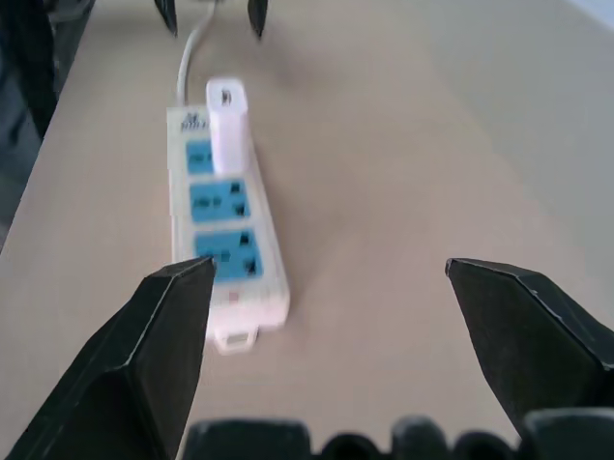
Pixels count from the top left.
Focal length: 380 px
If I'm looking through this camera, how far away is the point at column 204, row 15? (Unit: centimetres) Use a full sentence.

From the viewpoint of this photo, the point at column 204, row 15 is 44.1cm away.

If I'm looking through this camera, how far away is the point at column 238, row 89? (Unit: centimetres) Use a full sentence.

From the viewpoint of this photo, the point at column 238, row 89 is 22.8cm away.

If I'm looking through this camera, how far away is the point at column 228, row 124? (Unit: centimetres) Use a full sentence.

From the viewpoint of this photo, the point at column 228, row 124 is 22.1cm away.

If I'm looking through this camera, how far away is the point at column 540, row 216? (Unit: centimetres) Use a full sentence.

From the viewpoint of this photo, the point at column 540, row 216 is 32.1cm away.

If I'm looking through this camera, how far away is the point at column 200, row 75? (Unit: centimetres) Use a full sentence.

From the viewpoint of this photo, the point at column 200, row 75 is 37.1cm away.

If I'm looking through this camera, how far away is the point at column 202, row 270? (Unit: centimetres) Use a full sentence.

From the viewpoint of this photo, the point at column 202, row 270 is 9.2cm away.

